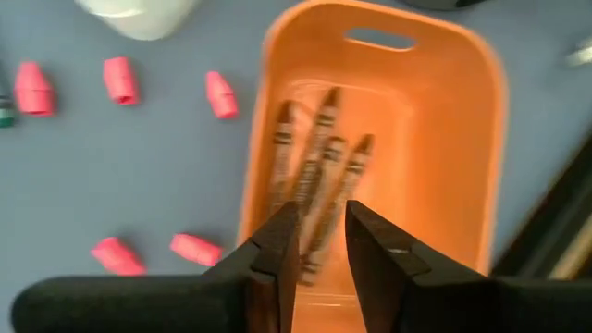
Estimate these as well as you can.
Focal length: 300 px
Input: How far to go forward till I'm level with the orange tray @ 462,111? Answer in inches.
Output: The axial distance from the jaws to the orange tray @ 462,111 is 1.9 in.
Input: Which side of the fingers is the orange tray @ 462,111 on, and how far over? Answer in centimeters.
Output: The TCP must translate sideways to align with the orange tray @ 462,111, by 6.9 cm to the right.
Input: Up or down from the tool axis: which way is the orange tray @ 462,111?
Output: In the tool frame, pointing straight at the orange tray @ 462,111 requires the gripper to move up.
